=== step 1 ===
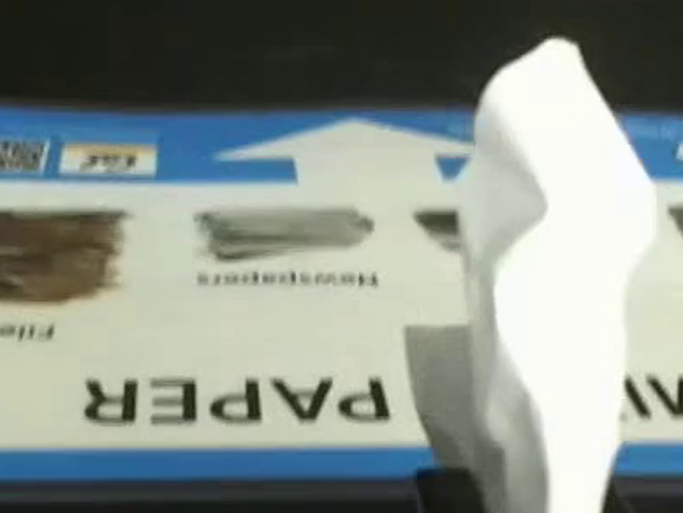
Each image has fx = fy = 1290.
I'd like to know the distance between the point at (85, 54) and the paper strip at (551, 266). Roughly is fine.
0.38 metres
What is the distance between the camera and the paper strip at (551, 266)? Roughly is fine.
0.15 metres
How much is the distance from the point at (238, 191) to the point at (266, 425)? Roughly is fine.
0.13 metres
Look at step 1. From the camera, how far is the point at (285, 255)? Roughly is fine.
0.35 metres
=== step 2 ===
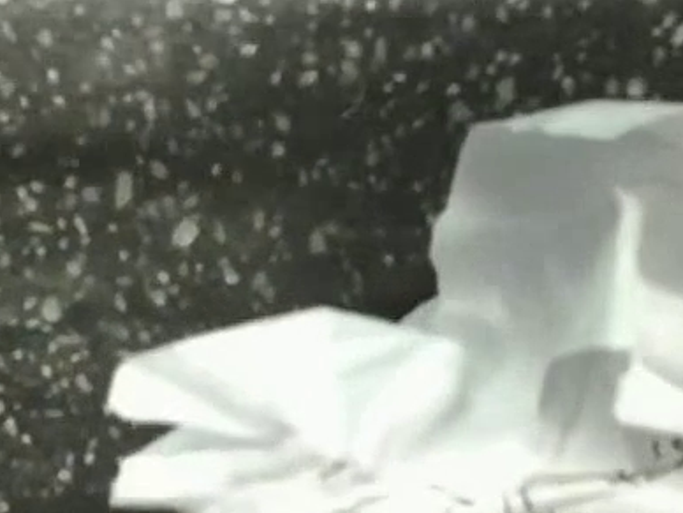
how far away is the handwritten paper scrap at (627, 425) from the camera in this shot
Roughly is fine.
0.13 metres
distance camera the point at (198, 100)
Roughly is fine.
0.17 metres
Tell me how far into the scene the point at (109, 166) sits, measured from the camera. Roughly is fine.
0.17 metres
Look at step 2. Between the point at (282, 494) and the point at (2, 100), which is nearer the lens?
The point at (282, 494)
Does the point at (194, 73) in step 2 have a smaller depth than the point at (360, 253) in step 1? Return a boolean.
True
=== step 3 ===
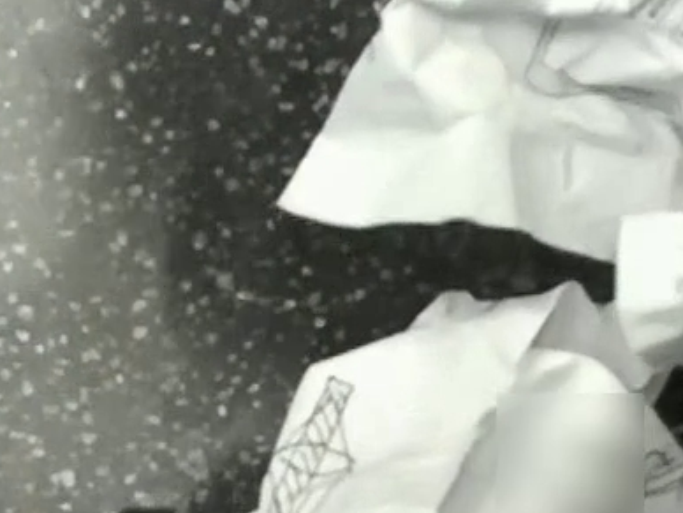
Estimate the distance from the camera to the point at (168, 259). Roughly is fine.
0.23 metres
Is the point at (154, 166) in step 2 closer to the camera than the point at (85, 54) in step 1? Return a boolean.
True
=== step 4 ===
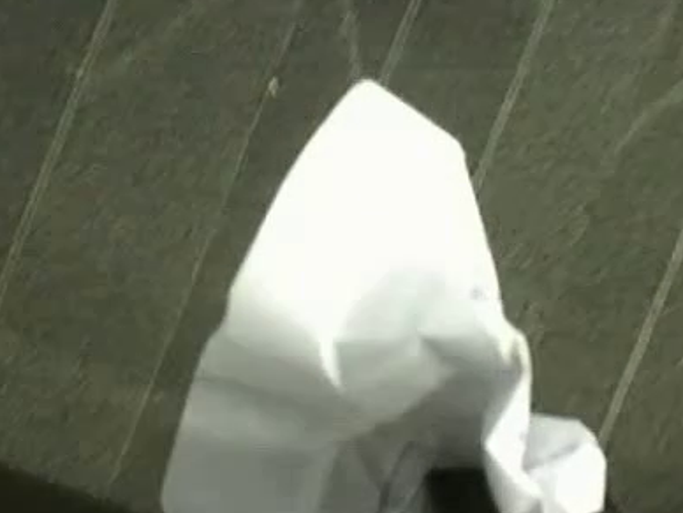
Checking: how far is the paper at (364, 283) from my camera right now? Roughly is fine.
0.16 metres
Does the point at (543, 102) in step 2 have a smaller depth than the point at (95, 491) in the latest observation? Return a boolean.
True
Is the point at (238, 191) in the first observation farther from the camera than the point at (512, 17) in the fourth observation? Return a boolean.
False
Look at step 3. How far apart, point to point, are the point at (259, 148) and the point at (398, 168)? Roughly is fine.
0.03 metres
